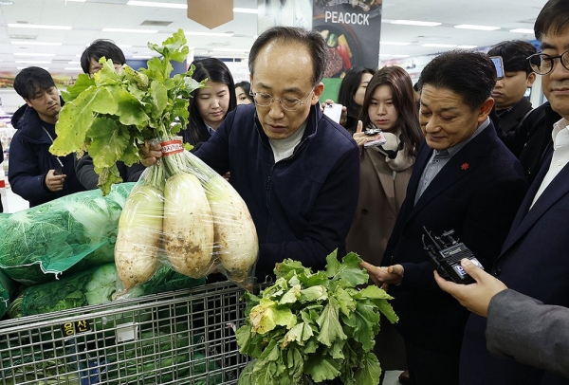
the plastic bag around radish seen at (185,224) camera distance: 1.43 metres
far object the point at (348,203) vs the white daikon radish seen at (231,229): the point at (348,203)
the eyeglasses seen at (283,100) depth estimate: 1.68 metres
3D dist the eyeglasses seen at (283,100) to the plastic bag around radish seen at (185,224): 0.45 metres
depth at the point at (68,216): 1.60 metres
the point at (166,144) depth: 1.48 metres
